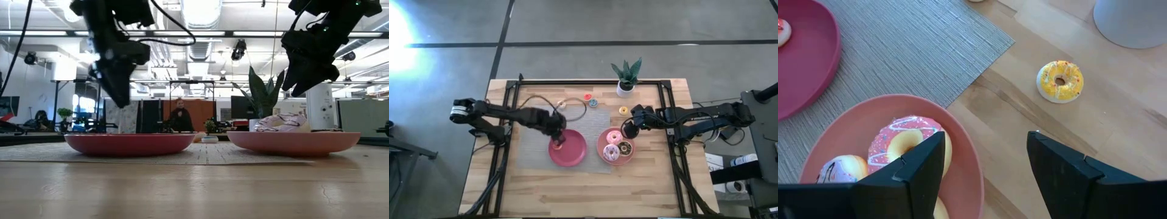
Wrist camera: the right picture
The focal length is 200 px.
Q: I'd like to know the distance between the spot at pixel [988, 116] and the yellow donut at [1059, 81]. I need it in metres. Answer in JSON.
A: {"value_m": 0.091}
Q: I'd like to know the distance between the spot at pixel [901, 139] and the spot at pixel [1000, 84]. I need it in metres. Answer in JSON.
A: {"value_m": 0.128}
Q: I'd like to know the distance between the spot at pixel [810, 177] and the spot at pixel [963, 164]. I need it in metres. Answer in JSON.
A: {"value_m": 0.167}
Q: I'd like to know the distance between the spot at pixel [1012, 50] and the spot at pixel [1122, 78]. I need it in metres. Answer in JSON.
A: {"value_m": 0.129}
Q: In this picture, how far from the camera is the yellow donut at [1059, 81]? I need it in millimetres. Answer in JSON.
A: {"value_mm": 226}
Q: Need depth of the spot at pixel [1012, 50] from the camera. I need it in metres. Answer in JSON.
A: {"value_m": 0.251}
